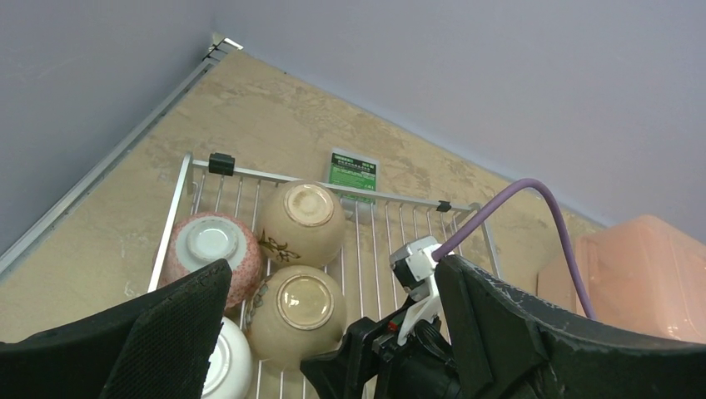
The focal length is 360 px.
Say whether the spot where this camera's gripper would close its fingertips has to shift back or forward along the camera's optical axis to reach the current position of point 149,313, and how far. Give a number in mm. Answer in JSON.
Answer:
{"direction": "back", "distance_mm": 62}

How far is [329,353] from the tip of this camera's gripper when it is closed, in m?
0.194

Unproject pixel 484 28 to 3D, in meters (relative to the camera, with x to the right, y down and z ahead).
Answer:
(0.203, -0.282, 0.573)

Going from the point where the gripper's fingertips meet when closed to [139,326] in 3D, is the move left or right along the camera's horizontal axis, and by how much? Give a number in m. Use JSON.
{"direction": "left", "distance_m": 0.043}

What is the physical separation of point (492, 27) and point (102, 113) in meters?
0.590

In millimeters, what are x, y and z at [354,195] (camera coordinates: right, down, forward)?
(-6, -11, 526)

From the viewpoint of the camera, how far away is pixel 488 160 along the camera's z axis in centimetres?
75.6

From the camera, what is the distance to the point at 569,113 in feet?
2.107

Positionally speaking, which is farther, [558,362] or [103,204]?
[103,204]

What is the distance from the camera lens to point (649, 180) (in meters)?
0.706

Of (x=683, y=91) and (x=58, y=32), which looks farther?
(x=683, y=91)

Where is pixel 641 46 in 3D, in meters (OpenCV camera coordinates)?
(0.431, -0.238, 0.539)

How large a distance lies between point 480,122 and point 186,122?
1.739 ft

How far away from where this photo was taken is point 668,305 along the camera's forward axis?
395 mm

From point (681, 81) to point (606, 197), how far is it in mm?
271

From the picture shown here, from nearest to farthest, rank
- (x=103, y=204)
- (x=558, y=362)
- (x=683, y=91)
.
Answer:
(x=558, y=362) < (x=103, y=204) < (x=683, y=91)

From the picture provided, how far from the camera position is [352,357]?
269 millimetres

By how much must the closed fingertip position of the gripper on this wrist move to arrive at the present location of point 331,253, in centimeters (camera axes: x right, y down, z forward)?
(-2.4, 3.5, 27.6)

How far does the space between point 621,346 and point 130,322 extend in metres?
0.095

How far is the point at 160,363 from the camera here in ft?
0.296

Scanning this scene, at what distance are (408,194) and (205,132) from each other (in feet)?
1.146

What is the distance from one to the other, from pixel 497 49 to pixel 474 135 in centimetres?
17.8

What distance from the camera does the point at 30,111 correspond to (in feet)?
1.237

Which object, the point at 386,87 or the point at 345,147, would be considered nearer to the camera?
the point at 345,147

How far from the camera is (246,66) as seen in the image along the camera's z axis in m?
0.668

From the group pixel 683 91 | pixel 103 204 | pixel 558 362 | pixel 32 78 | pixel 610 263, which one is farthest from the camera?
pixel 683 91

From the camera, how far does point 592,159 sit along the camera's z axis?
0.700 meters
